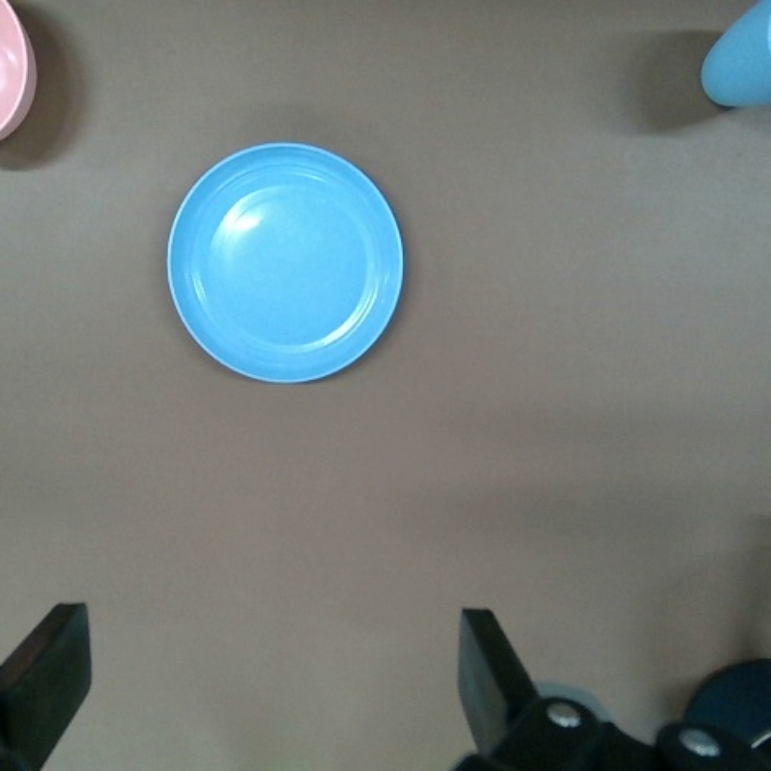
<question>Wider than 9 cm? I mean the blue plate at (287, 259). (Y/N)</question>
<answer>Y.</answer>
